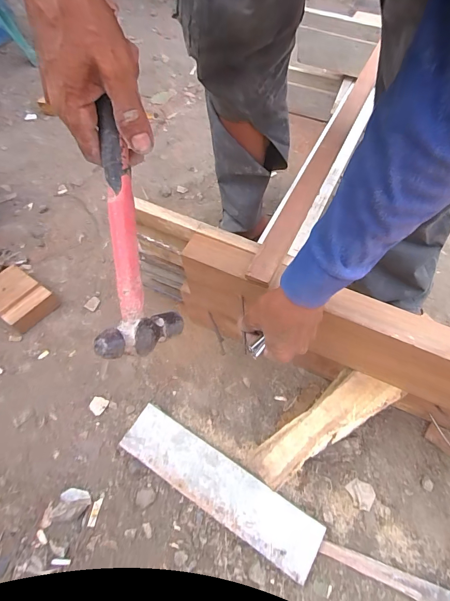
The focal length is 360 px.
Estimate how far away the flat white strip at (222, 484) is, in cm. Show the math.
Edge pixels: (135, 422), (315, 558)
True size ~ 36.0 cm
Apparent size = sqrt((315 - 135)**2 + (558 - 422)**2) = 226 px
Depth = focal length * true size / apparent size = 360 * 36.0 / 226 = 57.3 cm
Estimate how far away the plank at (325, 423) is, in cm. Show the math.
Edge pixels: (253, 473), (378, 380)
True size ~ 23.0 cm
Apparent size = sqrt((378 - 253)**2 + (473 - 380)**2) = 156 px
Depth = focal length * true size / apparent size = 360 * 23.0 / 156 = 53.1 cm
